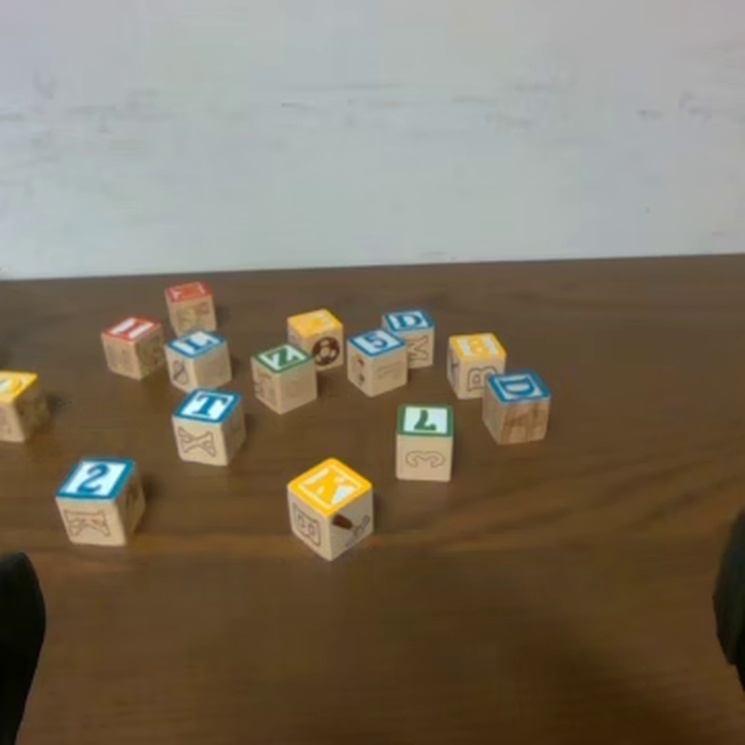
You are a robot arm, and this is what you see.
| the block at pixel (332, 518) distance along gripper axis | 17.7 cm |
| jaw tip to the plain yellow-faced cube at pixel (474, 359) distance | 33.3 cm |
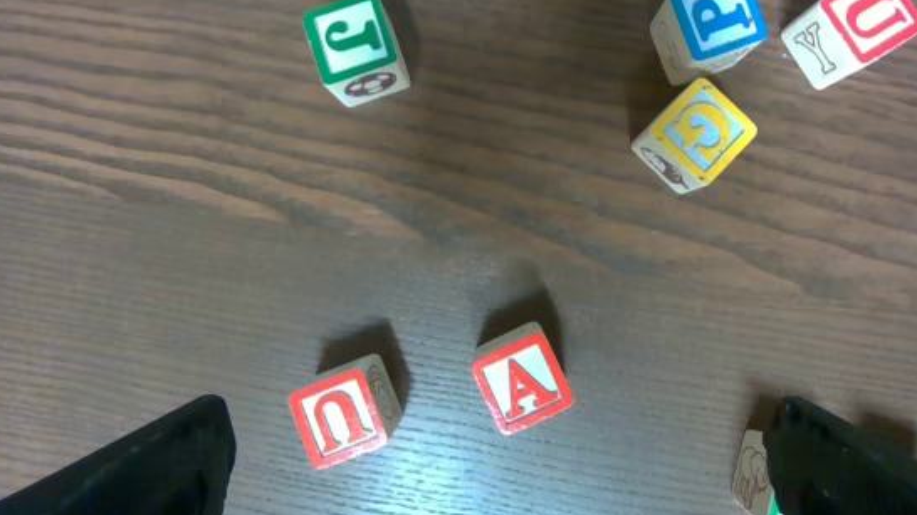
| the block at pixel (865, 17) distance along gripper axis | 14.6 cm |
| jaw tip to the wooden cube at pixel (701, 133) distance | 14.9 cm |
